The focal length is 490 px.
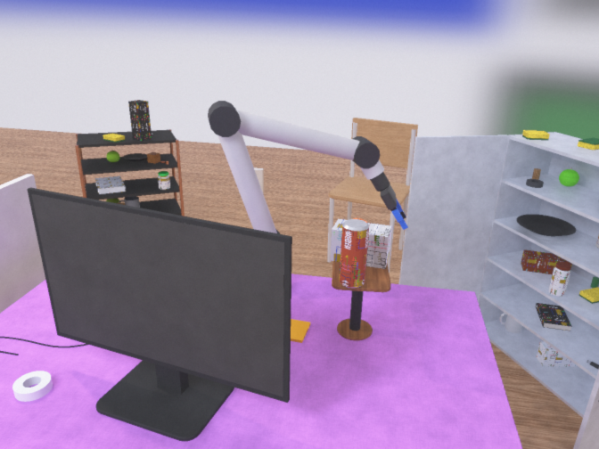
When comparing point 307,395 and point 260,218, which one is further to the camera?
point 260,218

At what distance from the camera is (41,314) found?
1.233 m

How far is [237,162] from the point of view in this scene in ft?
3.815

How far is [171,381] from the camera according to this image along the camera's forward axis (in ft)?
3.155

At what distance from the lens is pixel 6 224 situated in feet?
4.553

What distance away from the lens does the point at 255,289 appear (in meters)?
0.789

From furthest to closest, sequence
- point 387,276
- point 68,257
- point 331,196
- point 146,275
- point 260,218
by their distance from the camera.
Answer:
point 331,196 → point 260,218 → point 387,276 → point 68,257 → point 146,275

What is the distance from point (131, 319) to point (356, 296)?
1.598ft

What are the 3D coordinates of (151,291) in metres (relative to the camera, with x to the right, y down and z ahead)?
(-0.259, 0.119, 0.879)

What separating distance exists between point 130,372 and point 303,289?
0.506 metres

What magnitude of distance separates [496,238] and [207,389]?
173.3 centimetres

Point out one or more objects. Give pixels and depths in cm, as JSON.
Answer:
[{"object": "monitor", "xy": [168, 306], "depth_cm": 87.5}, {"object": "can", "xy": [353, 253], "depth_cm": 95.1}]

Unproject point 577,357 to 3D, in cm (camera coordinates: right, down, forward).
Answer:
(112.2, 53.9, 190.9)

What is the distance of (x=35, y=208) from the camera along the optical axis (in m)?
0.914

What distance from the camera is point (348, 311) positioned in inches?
49.53

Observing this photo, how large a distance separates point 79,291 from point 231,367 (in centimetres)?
33.0

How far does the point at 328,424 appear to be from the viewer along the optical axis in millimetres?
907

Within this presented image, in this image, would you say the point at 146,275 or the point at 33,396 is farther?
the point at 33,396
